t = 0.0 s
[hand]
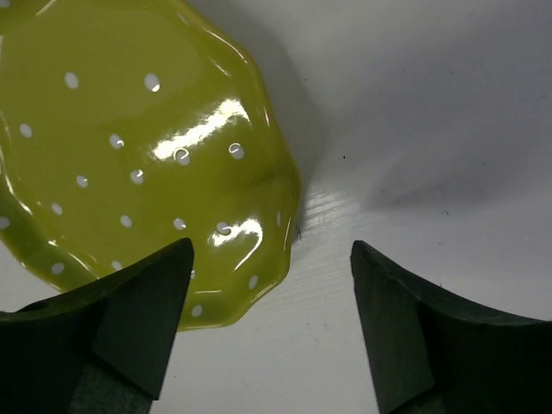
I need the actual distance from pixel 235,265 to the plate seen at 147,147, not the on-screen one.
7.6 centimetres.
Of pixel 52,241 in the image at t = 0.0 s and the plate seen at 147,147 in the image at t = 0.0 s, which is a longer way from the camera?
Pixel 52,241 in the image at t = 0.0 s.
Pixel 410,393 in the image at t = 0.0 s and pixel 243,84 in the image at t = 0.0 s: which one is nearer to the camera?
Pixel 410,393 in the image at t = 0.0 s.
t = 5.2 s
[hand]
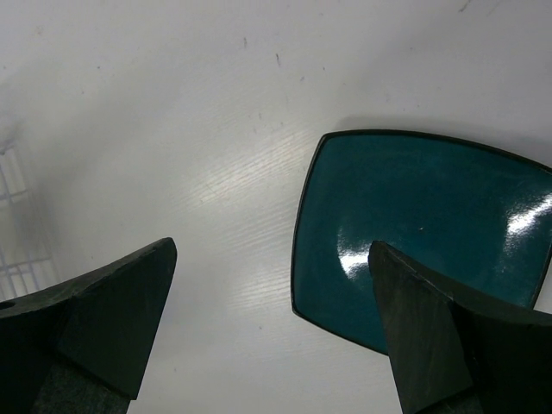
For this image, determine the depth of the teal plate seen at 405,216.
26.7 centimetres.
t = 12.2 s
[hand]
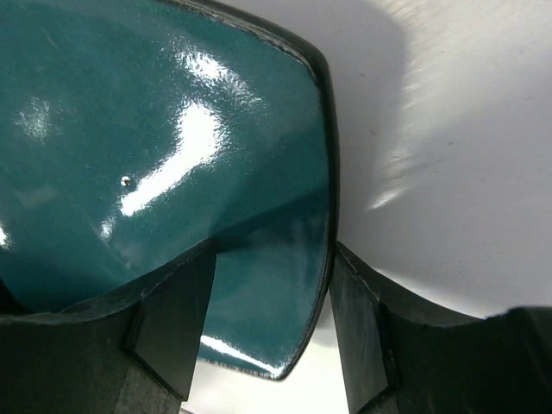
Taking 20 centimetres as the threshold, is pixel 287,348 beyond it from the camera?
No.
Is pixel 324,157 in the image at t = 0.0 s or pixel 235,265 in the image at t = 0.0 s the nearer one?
Pixel 324,157 in the image at t = 0.0 s.
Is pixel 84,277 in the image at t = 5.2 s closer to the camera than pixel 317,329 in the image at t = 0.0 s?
Yes.
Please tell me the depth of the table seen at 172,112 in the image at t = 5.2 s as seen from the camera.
34.7 centimetres.
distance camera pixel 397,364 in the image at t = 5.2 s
11.2 centimetres.
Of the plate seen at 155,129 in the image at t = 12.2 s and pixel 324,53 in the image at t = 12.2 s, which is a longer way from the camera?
The plate seen at 155,129 in the image at t = 12.2 s.
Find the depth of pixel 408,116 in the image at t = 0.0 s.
13.8 centimetres.
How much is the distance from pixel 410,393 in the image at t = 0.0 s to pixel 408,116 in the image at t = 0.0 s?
10.2 centimetres.
